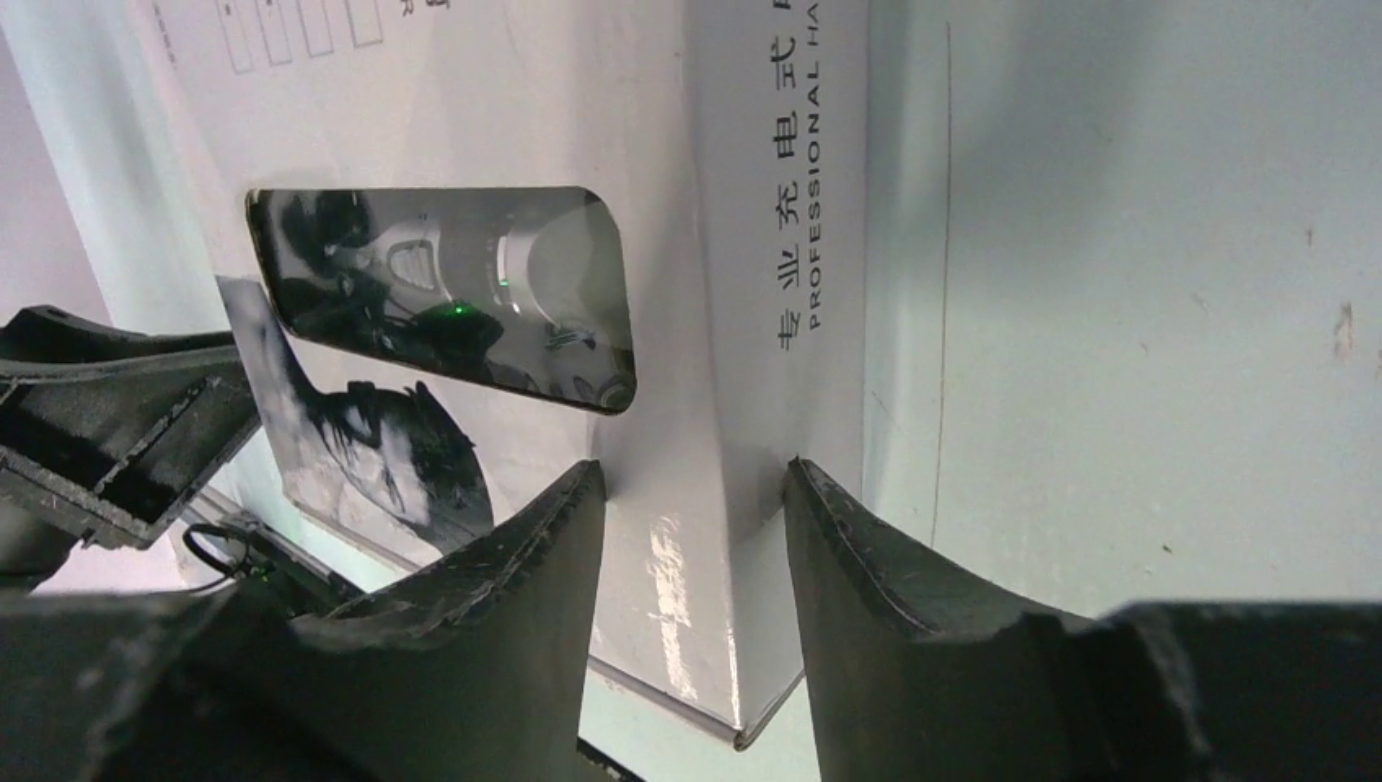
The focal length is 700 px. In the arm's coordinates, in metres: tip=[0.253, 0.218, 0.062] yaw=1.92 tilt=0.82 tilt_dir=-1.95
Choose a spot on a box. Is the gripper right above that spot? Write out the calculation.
Box: at (530, 191)
Going straight down, the gripper lands at: (694, 474)
Offset right in the picture ~ -0.025 m
Offset up in the picture ~ 0.058 m
Picture right, in the arm's axes = (cos(yaw), sin(yaw)) = (cos(1.92), sin(1.92)) = (-0.342, 0.940)
Picture up, in the arm's axes = (-sin(yaw), cos(yaw)) = (-0.940, -0.342)
Move = offset right * picture right + offset up * picture up = -0.025 * (-0.342, 0.940) + 0.058 * (-0.940, -0.342) = (-0.046, -0.043) m
Goal = tip + move = (0.253, 0.218) + (-0.046, -0.043) = (0.207, 0.175) m
Length of the move = sqrt((-0.046)**2 + (-0.043)**2) = 0.063 m
Lined up (within 0.02 m)? 0.063 >= 0.02, so no
